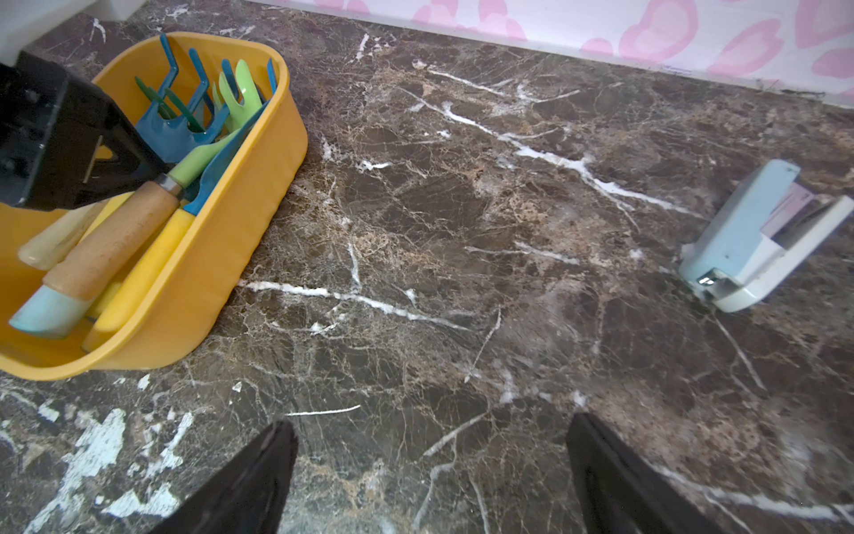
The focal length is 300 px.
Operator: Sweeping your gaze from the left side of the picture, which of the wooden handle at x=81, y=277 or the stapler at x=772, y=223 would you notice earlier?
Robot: the wooden handle
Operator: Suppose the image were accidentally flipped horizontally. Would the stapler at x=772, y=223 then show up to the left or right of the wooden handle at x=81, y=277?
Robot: left
